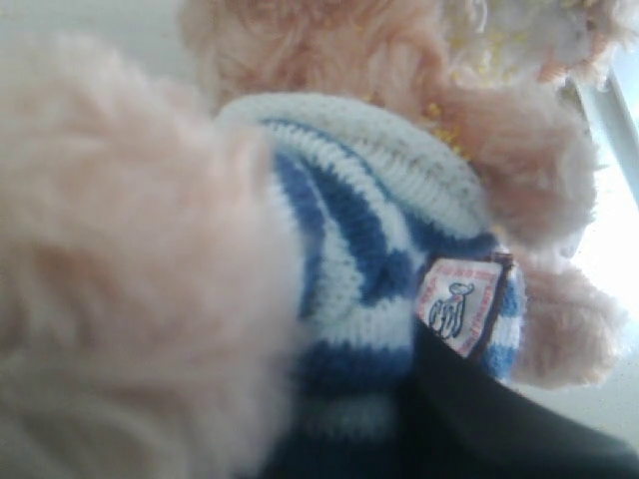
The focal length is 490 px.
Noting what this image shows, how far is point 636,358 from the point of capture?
0.413m

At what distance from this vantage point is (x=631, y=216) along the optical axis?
43.7 cm

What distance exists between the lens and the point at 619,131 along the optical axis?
43.8 cm

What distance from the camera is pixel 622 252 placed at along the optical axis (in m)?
0.424

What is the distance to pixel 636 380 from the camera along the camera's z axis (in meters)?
0.411

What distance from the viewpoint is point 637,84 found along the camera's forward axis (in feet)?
1.497

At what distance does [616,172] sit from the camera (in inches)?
16.96
